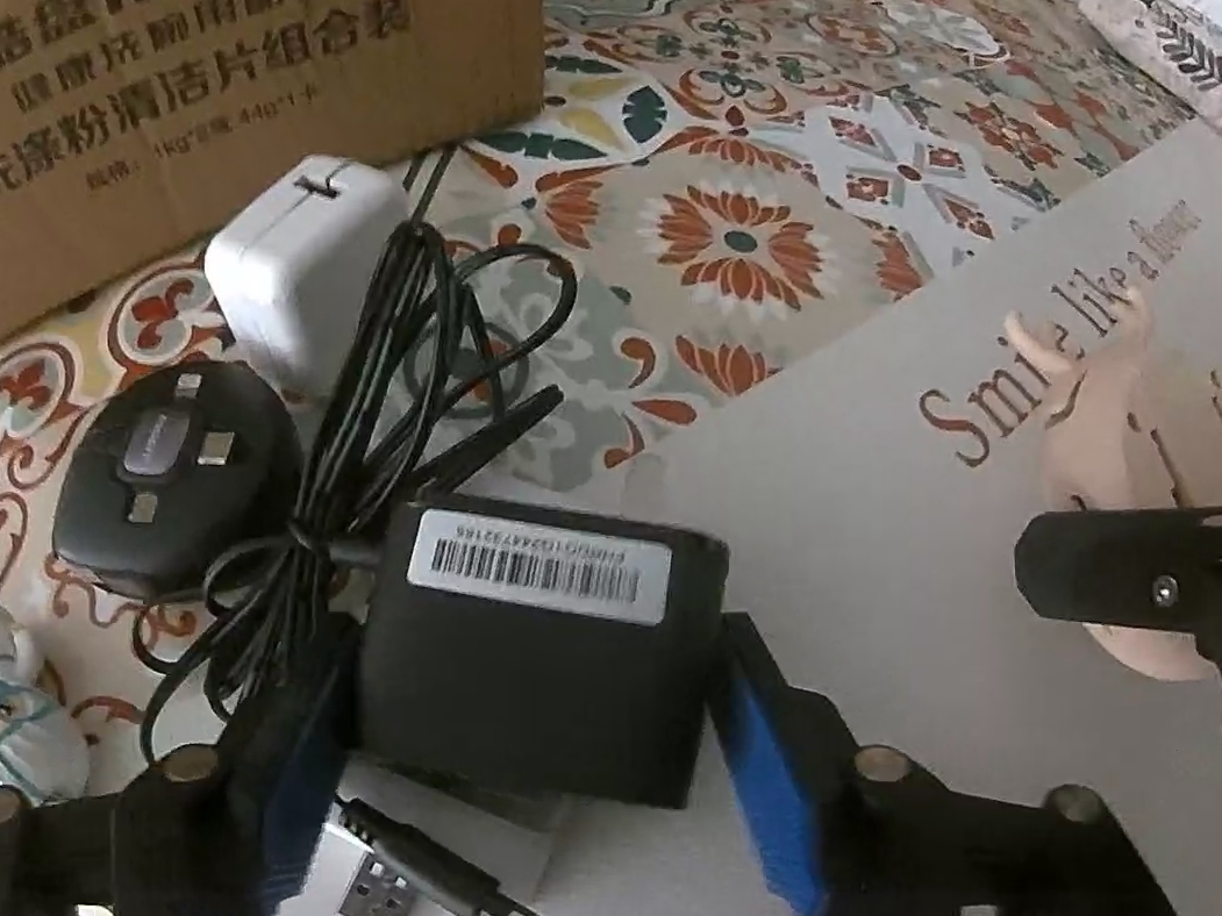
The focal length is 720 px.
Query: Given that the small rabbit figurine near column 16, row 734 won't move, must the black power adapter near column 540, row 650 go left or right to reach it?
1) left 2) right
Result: 1) left
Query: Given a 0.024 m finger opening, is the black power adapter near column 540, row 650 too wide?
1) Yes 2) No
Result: 1) Yes
